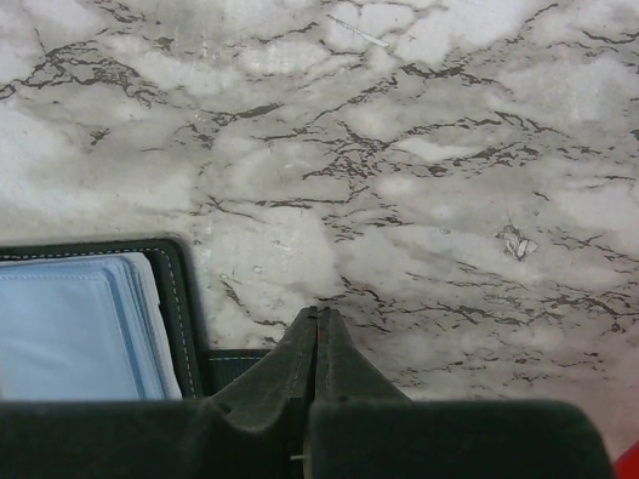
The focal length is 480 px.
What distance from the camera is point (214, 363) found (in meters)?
0.163

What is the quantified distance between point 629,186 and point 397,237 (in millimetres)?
66

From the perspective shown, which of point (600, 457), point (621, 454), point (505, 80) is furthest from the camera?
point (621, 454)

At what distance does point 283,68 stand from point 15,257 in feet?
0.368

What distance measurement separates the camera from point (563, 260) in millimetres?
136

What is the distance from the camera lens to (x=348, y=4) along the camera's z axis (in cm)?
12.8

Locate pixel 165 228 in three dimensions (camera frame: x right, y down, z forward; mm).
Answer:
(-50, -3, 156)

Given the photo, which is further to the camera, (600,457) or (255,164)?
(255,164)

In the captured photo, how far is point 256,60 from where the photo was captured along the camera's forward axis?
0.136 meters

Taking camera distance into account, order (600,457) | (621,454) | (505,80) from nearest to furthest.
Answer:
(600,457)
(505,80)
(621,454)

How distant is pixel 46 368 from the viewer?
0.167 m

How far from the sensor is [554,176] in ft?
0.428

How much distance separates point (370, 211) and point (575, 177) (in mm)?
58

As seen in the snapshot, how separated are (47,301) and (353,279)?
102mm

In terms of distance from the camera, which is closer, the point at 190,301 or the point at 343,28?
the point at 343,28

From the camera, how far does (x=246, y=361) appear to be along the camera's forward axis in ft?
0.532

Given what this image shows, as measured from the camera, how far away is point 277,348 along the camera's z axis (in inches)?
4.29

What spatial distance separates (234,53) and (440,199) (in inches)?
2.83

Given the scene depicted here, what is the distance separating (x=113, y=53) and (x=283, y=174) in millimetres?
60

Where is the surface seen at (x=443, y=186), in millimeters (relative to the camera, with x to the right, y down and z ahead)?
(36, -15, 137)

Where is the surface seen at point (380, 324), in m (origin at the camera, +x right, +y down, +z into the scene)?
(0.020, 0.027, 0.152)

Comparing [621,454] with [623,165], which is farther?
[621,454]

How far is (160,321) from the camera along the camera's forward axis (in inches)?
6.19
